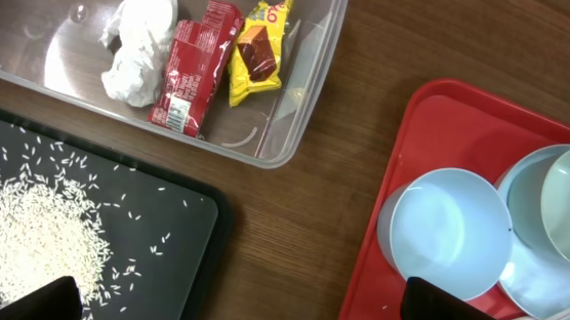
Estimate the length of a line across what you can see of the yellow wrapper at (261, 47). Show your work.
Real size ≈ 4.0 cm
Edge pixels: (236, 44), (281, 51)
Size in pixels = √((281 - 236)² + (51 - 44)²) = 46 px
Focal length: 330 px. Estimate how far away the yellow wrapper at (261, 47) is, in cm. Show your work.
Depth = focal length · real size / size in pixels = 330 · 4.0 / 46 = 28.7 cm
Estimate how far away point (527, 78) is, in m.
0.36
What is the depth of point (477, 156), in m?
0.35
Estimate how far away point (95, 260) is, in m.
0.30
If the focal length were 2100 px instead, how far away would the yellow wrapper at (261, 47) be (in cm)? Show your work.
Depth = focal length · real size / size in pixels = 2100 · 4.0 / 46 = 182.6 cm
